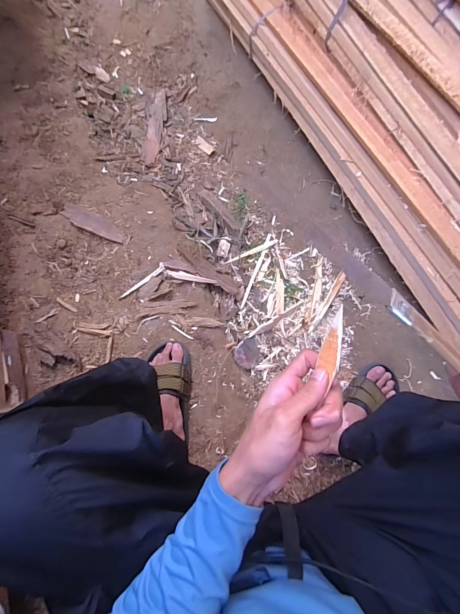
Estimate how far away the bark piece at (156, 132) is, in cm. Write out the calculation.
Edges: (162, 88), (149, 167)
Real size ≈ 25.2 cm
Apparent size = √((162 − 149)² + (167 − 88)²) = 80 px
Focal length ≈ 320 px
Distance = focal length × real size ÷ apparent size = 320 × 25.2 ÷ 80 = 100.8 cm
